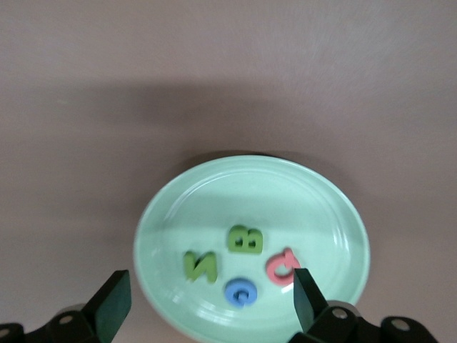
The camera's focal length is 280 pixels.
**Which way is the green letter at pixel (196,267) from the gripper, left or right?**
left

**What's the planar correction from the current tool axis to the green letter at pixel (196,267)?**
left by 2.1 centimeters / down by 4.2 centimeters

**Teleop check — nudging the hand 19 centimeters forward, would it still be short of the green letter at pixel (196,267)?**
no

